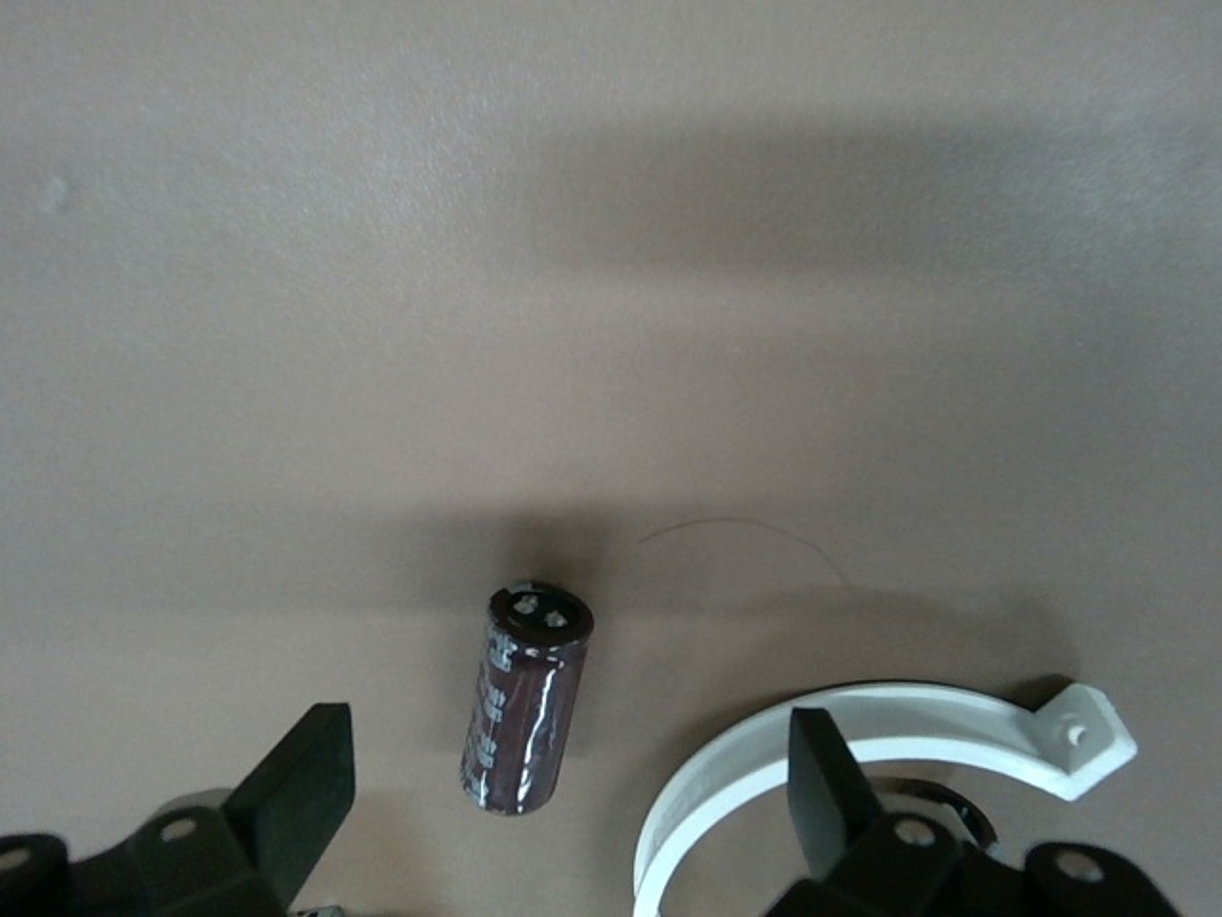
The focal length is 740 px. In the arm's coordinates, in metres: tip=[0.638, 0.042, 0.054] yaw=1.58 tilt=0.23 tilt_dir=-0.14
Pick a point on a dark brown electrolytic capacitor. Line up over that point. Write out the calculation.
Dark brown electrolytic capacitor: pixel (526, 696)
Spot straight below the gripper: (583, 653)
Offset right in the picture: about -0.016 m
Offset up in the picture: about -0.010 m
Picture right, in the arm's axes = (cos(yaw), sin(yaw)) = (cos(1.58), sin(1.58)) = (-0.009, 1.000)
Picture up, in the arm's axes = (-sin(yaw), cos(yaw)) = (-1.000, -0.009)
Move = offset right * picture right + offset up * picture up = -0.016 * (-0.009, 1.000) + (-0.010) * (-1.000, -0.009) = (0.010, -0.016) m
New position = tip + move = (0.638, 0.042) + (0.010, -0.016) = (0.648, 0.026) m
Length of the move = sqrt(0.010^2 + (-0.016)^2) = 0.019 m
Lined up to begin with (within 0.02 m)? 0.019 < 0.02, so yes
